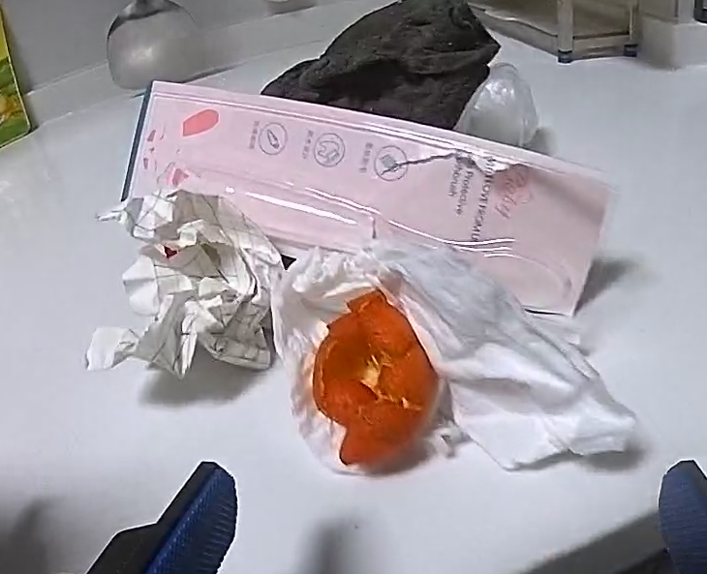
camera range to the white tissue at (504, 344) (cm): 14.2
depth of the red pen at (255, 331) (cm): Not in frame
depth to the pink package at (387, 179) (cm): 19.5
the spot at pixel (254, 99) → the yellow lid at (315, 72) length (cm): No yellow lid in view
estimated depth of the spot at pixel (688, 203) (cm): 25.5
